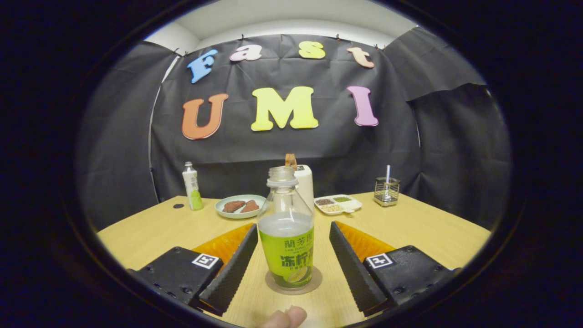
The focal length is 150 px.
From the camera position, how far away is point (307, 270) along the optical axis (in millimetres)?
135

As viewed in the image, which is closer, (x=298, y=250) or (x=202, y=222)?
(x=298, y=250)

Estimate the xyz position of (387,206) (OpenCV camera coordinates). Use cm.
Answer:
(34.3, 17.0, 45.2)

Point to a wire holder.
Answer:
[386,191]

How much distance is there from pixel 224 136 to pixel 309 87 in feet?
1.833

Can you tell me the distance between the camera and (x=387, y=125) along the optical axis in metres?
0.734

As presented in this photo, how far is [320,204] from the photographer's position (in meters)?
0.525

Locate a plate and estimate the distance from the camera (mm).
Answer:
(240, 206), 540 mm

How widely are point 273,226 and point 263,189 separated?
60.3 centimetres

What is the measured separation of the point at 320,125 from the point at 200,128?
67.0 cm

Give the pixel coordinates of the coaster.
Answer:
(294, 289)

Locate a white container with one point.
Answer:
(305, 185)

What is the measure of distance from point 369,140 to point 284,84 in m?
0.605

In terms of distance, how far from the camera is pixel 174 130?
652 millimetres

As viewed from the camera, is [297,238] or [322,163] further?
[322,163]

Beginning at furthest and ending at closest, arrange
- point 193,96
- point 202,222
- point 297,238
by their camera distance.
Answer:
point 193,96
point 202,222
point 297,238

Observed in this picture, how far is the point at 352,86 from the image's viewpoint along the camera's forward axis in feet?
2.342

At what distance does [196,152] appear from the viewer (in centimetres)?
68.0

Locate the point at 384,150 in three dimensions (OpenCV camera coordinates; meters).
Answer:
(0.519, -0.110, 0.740)

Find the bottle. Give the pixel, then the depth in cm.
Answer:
(287, 237), 12.5 cm

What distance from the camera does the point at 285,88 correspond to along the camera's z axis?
2.325ft

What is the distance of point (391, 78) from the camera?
70.3 cm
